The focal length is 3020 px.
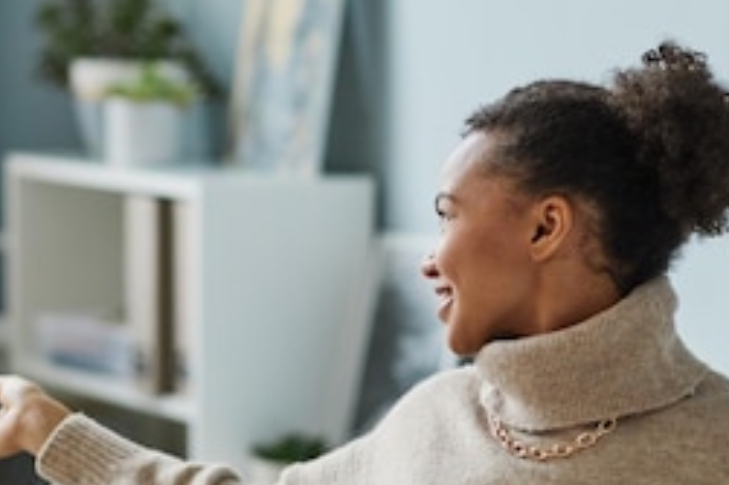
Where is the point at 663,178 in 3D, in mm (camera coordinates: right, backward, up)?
(240, -2445, 51)

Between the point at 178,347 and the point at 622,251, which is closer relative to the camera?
the point at 622,251

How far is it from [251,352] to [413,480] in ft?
6.09

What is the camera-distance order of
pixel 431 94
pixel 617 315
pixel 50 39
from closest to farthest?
pixel 617 315, pixel 431 94, pixel 50 39

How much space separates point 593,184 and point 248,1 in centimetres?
222

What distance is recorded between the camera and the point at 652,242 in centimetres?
246

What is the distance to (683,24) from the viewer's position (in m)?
3.64

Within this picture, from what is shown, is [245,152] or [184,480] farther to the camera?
[245,152]

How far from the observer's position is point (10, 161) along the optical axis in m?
4.88

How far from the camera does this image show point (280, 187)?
4.31m

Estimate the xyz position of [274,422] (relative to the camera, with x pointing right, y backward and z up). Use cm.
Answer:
(-13, -436, -26)

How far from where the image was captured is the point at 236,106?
15.2 feet

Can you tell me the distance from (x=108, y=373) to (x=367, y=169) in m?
0.55

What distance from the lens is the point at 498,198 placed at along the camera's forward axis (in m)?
2.46

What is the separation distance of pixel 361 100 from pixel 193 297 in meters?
0.38

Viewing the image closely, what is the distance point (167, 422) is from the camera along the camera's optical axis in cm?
481

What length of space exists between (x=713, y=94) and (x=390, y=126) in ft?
6.22

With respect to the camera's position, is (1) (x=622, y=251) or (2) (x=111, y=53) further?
(2) (x=111, y=53)

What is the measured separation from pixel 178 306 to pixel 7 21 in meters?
0.95

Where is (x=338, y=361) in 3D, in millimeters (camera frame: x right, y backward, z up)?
(-38, -4369, -172)

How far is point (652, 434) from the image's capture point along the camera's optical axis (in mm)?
2375

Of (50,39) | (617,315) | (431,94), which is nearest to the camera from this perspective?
(617,315)

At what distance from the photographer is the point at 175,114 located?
181 inches
